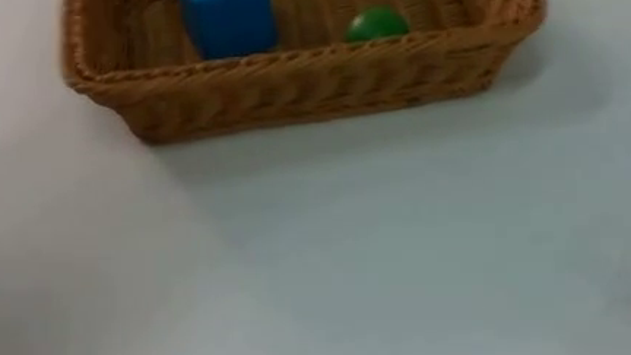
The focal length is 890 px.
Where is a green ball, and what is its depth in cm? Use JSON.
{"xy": [377, 22], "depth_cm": 56.5}
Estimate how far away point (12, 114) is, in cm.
59.2
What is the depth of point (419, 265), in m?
0.503
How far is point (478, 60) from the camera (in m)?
0.559
